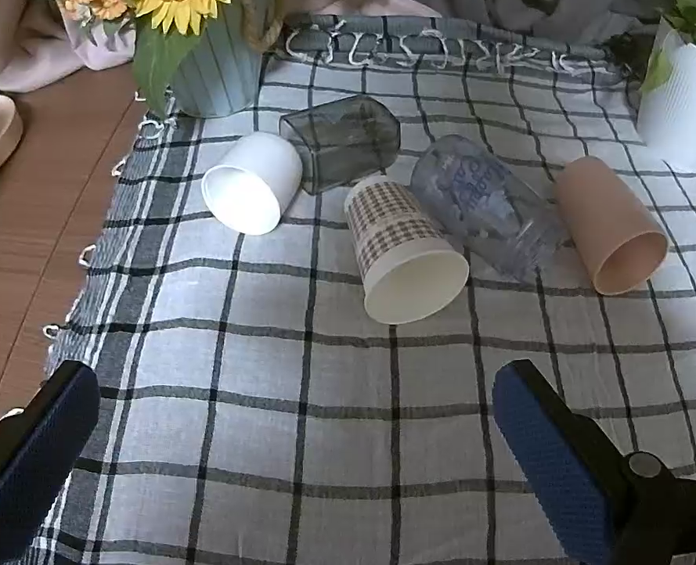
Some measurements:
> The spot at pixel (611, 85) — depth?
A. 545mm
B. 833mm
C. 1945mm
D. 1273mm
A. 545mm
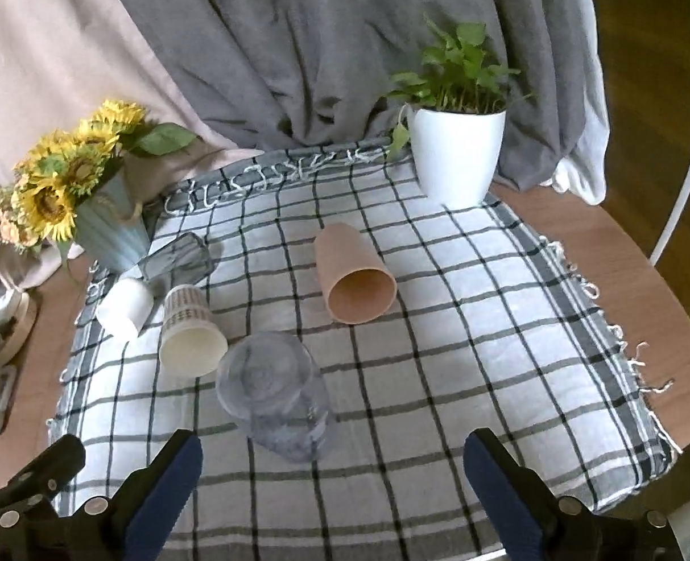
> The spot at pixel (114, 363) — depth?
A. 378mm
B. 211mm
A. 378mm
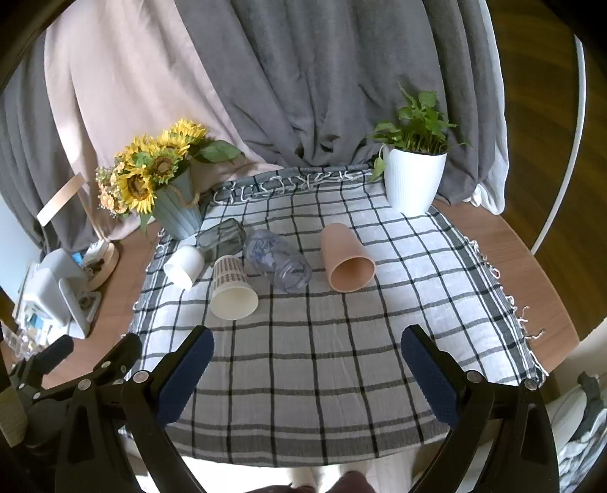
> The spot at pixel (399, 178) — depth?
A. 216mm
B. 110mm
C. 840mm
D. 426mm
D. 426mm
